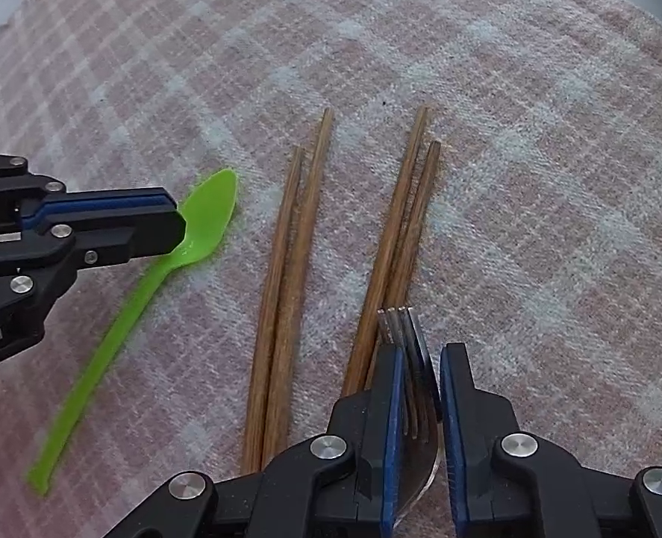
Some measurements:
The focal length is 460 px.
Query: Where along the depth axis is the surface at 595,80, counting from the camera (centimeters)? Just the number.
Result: 14.9
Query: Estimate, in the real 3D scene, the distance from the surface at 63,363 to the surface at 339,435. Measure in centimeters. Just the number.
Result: 15.5
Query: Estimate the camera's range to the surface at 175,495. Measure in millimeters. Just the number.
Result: 70
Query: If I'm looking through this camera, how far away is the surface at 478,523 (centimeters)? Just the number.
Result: 6.4
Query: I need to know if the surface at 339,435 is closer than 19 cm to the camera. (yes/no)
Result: yes
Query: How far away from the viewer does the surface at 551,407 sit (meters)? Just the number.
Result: 0.123
